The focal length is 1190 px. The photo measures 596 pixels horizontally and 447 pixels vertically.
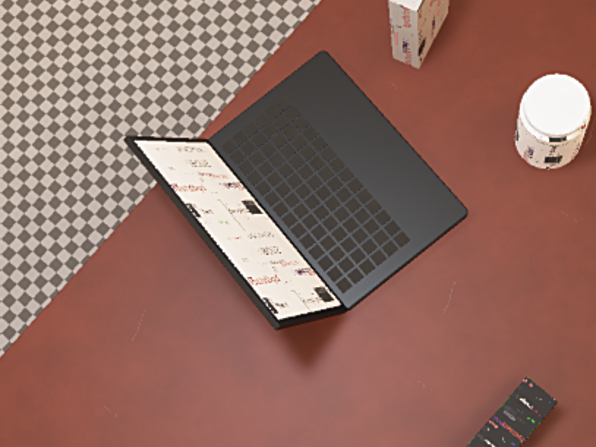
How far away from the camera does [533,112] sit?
1.450 m

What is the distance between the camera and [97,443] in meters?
1.521

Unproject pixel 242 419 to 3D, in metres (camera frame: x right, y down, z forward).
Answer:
(-0.071, 0.250, 1.509)

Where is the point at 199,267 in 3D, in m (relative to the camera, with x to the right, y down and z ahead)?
(-0.130, 0.058, 1.572)

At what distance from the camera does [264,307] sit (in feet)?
4.481

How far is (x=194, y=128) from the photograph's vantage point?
2616 mm

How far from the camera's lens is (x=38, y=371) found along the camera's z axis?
1556 mm

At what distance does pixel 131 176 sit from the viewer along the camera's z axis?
260.1cm

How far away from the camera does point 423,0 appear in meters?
1.461

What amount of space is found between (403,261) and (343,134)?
0.630 ft

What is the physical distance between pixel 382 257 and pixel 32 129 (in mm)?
1348

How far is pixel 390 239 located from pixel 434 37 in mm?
289

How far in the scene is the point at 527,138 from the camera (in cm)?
148.7

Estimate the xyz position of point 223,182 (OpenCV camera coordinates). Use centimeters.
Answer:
(-9.6, -5.3, 153.9)

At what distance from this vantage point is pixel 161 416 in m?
1.521
